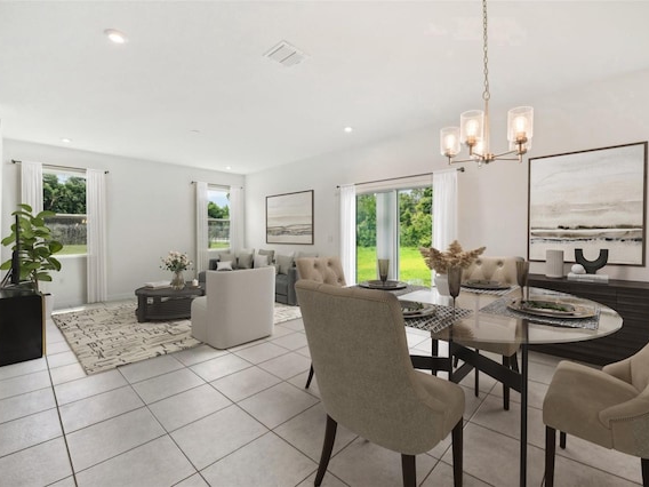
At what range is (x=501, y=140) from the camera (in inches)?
141

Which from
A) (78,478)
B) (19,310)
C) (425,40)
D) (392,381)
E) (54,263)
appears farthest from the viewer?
(54,263)

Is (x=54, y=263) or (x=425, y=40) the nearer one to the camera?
(x=425, y=40)

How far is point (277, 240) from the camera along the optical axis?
6.77 m

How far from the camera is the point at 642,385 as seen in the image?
1.39 metres

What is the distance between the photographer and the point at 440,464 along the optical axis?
1606mm

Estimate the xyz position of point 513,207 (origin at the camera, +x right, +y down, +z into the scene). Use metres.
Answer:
(2.21, -0.42, 3.48)

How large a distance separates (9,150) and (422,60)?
620 cm

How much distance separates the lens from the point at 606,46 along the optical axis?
2.36 m

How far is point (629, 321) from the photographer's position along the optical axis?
8.27 feet

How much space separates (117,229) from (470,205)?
240 inches

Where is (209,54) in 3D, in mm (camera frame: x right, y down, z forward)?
(-947, -1570, 2556)

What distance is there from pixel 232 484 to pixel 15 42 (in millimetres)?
3508

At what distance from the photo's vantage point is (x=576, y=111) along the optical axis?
3.07 m

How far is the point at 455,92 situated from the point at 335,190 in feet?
8.89

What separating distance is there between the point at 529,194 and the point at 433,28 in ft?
7.09

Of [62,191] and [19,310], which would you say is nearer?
[19,310]

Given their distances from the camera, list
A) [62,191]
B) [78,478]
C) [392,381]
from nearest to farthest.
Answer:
[392,381]
[78,478]
[62,191]

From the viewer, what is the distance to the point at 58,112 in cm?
381

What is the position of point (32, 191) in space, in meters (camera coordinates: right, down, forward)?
(-4.63, -0.83, 4.98)

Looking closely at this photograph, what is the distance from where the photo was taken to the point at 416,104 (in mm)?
3471

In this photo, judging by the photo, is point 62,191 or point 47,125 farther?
point 62,191

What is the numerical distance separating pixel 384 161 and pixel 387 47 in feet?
7.88
